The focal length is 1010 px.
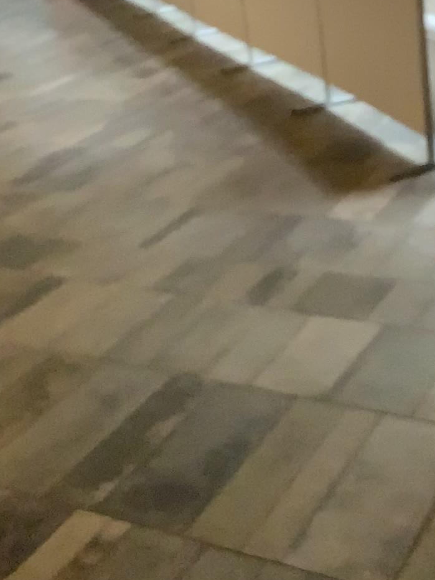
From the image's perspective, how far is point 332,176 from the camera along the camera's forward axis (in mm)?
4380

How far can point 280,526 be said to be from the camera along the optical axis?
2.34 metres

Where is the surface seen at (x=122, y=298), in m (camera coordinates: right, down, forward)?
(-0.33, 0.03, 3.56)

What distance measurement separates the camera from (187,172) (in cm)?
466

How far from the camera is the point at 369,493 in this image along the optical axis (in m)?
2.40

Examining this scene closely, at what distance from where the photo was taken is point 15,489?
2617 mm

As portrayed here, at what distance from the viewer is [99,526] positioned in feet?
8.00

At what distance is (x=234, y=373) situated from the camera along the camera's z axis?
2993 mm

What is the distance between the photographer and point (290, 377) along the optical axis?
2.93 m

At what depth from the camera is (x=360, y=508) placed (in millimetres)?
2358

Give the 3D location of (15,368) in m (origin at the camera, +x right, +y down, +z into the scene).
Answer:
(-0.62, 0.24, 3.19)

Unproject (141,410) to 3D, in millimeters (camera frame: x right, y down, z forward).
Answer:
(-209, 332, 2876)
